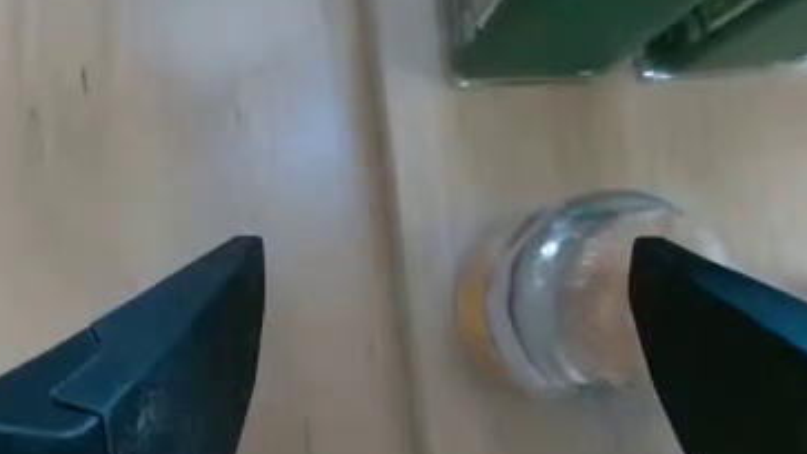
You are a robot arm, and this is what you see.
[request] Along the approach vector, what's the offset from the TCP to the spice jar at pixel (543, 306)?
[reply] about 1.8 centimetres
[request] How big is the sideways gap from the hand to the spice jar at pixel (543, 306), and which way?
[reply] right: 1.9 centimetres
